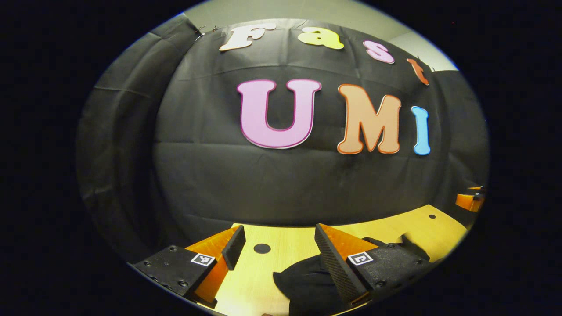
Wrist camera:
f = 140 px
If I'm looking through this camera, how far away is the wooden table @ <285, 245>, in centimetres?
Answer: 34
Please tell me the depth of pixel <217, 64> as seen from the camera. I need it in centimetres.
Answer: 46
Along the viewing direction, how far away is pixel <343, 171>, in centimetres?
Answer: 48
depth from camera for pixel <387, 174>
I need it in centimetres.
Answer: 47
I need to know if pixel <275, 91> is closer than 80 cm to the camera.
Answer: yes
depth of pixel <188, 190>
I need it in centimetres.
Answer: 48
